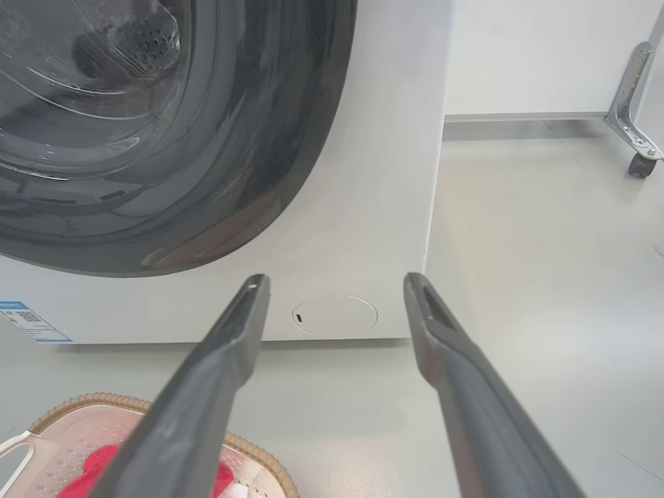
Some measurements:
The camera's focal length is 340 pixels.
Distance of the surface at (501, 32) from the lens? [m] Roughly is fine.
0.68m
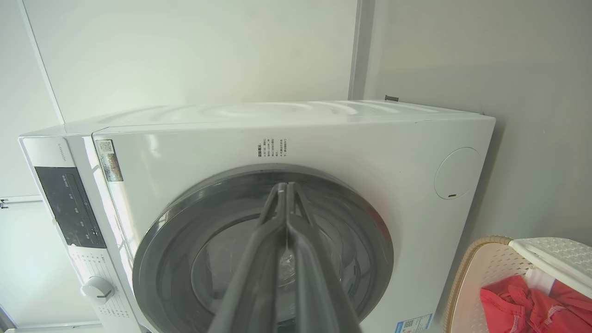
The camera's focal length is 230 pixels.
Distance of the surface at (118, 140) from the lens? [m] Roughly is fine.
0.28m
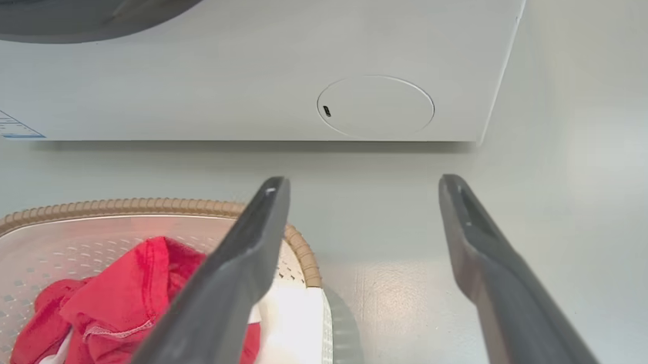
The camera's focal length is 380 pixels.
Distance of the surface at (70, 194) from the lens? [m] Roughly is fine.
0.50m
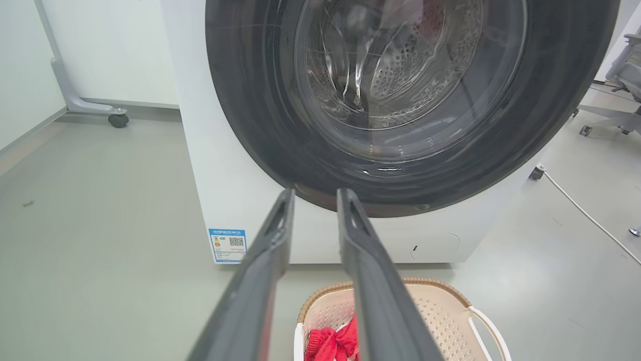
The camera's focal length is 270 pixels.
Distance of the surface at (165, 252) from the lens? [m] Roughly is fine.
0.59m
